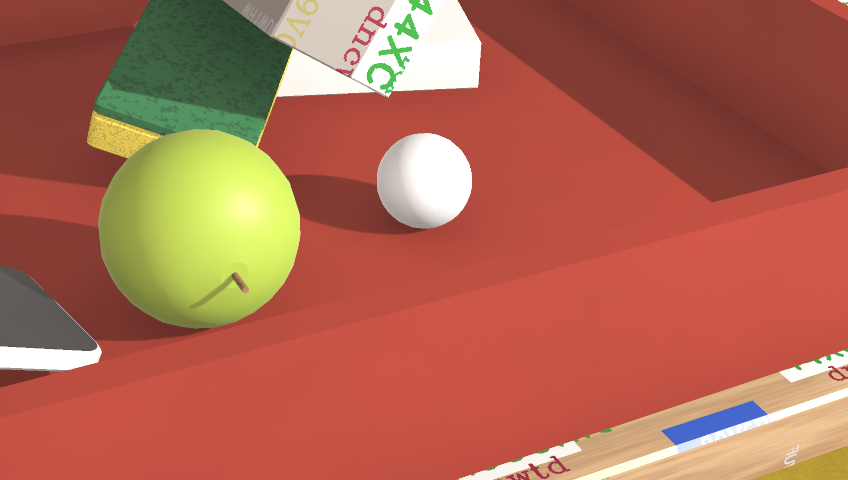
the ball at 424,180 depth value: 55.8 cm
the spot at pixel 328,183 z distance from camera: 61.2 cm
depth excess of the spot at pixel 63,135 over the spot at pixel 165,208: 16.7 cm
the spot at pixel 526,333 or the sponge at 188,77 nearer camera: the spot at pixel 526,333
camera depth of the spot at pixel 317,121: 66.2 cm
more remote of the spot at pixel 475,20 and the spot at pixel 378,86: the spot at pixel 475,20
